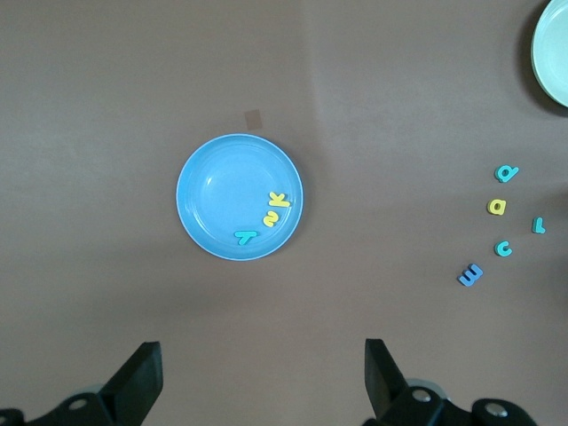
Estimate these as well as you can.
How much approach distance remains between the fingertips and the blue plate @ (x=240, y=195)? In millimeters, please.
397 mm.
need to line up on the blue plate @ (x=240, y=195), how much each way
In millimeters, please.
66 mm to the left, 62 mm up.
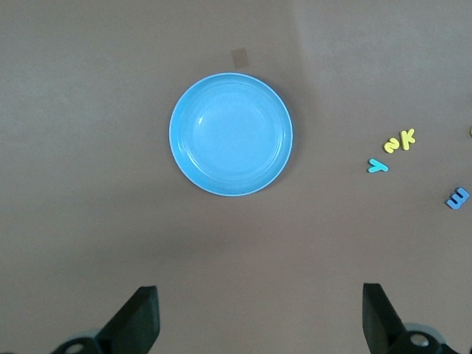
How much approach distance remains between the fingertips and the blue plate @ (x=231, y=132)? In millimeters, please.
415 mm.
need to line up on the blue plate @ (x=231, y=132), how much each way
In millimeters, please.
78 mm to the left, 73 mm up.
